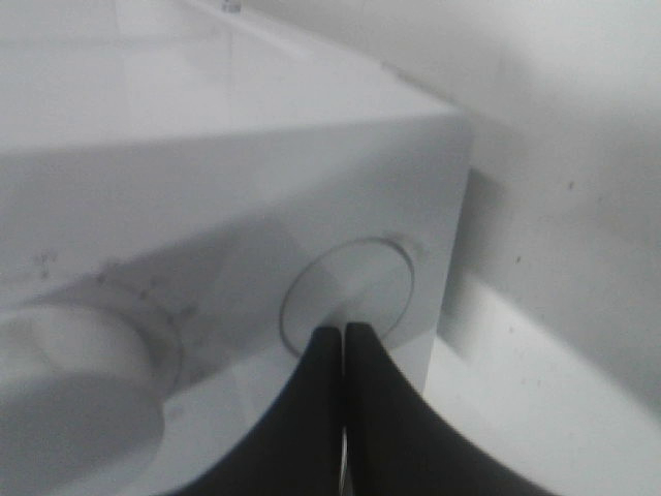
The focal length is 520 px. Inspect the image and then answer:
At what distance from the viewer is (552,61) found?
0.114 metres

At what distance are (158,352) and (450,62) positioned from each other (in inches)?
4.14

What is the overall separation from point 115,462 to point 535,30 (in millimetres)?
120

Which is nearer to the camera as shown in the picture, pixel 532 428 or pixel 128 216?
pixel 128 216

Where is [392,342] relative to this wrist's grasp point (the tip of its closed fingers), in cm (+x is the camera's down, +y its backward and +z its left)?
(-0.3, -1.0, -1.5)

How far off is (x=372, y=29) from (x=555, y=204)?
9.1 cm

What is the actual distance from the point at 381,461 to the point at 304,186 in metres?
0.050

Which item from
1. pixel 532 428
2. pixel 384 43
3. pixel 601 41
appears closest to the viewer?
pixel 601 41

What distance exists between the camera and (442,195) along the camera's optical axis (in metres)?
0.115

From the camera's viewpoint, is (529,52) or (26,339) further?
(529,52)

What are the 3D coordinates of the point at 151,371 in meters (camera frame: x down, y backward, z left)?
(0.025, -0.091, 0.031)

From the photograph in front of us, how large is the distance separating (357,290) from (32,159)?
0.068m

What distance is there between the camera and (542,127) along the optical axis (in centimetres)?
11.8

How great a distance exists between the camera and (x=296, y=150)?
0.311 feet

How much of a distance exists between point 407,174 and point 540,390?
2.65 inches

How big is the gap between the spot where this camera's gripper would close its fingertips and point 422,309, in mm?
27

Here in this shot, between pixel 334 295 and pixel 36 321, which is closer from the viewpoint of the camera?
pixel 36 321

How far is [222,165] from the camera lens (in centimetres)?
9.0

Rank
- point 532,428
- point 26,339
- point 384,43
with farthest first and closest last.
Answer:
point 384,43
point 532,428
point 26,339

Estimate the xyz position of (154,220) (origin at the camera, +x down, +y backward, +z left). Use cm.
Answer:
(-0.2, -8.7, 3.0)

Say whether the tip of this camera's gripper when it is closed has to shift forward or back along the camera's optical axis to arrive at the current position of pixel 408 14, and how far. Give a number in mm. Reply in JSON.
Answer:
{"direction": "forward", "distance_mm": 36}

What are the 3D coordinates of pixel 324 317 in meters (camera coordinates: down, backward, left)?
(0.020, -0.115, 0.001)

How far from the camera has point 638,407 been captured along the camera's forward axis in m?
0.107

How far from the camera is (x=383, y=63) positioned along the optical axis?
0.560ft

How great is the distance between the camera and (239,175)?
0.300 ft

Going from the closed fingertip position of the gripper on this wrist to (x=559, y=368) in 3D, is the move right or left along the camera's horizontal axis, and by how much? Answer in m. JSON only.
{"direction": "right", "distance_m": 0.054}

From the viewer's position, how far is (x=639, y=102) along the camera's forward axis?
9.7cm
